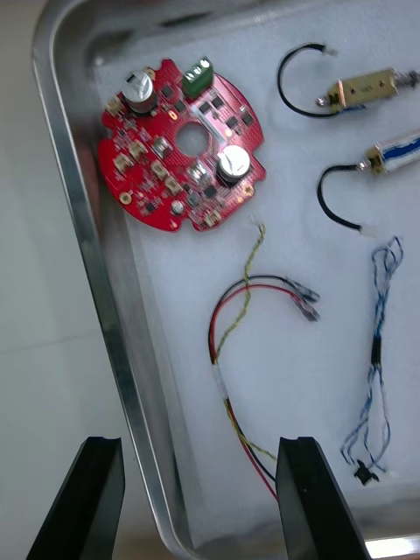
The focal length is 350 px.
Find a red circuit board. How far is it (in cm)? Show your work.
Pixel: (136, 185)
Endpoints: (120, 202), (242, 95)
Span in pixels = √((242 − 120)² + (202 − 95)²) = 162 px
Physical span ≈ 9.1 cm
Depth = focal length × physical span / span in pixels = 350 × 9.1 / 162 = 19.7 cm
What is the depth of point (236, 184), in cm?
19.4
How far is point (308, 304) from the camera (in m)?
0.209
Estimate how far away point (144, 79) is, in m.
0.173
